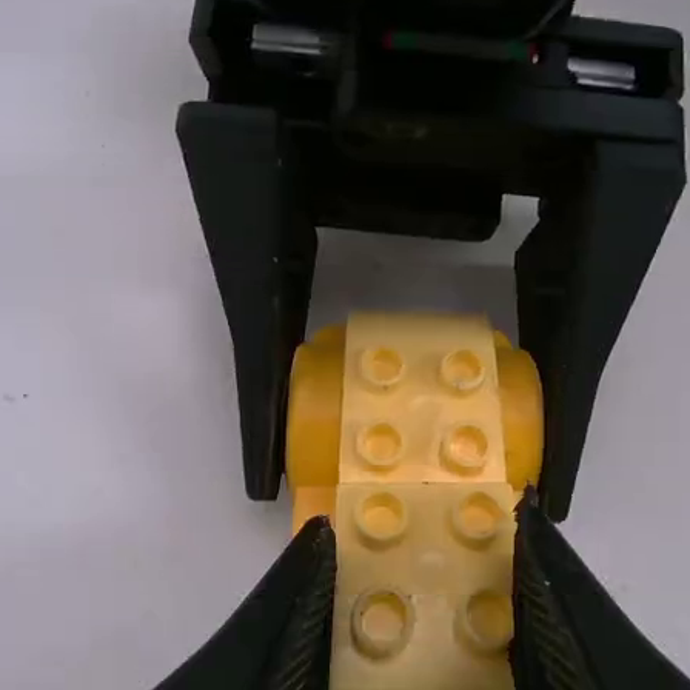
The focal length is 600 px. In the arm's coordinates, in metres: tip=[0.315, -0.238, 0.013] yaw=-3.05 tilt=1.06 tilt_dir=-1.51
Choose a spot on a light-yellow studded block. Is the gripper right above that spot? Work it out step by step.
Light-yellow studded block: at (425, 576)
Going straight down, the gripper lands at: (425, 550)
Error right in the image ~ 0.001 m
Error up in the image ~ -0.004 m
Image right, in the arm's axes = (cos(yaw), sin(yaw)) = (cos(-3.05), sin(-3.05)) = (-0.996, -0.091)
Image up, in the arm's axes = (-sin(yaw), cos(yaw)) = (0.091, -0.996)
Move = error right * image right + error up * image up = 0.001 * (-0.996, -0.091) + (-0.004) * (0.091, -0.996) = (-0.001, 0.004) m
New position = tip + move = (0.315, -0.238) + (-0.001, 0.004) = (0.314, -0.234) m
Length of the move = sqrt((-0.001)**2 + 0.004**2) = 0.004 m
Lined up (within 0.02 m)? 0.004 < 0.02, so yes
